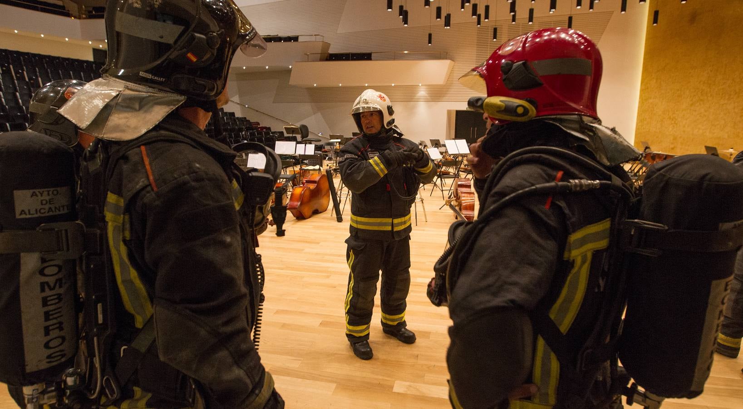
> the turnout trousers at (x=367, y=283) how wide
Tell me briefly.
Probably around 0.42 meters.
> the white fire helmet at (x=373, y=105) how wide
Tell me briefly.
Probably around 0.28 meters.
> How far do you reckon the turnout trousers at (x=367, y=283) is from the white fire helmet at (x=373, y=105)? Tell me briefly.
Straight line: 1.20 meters.
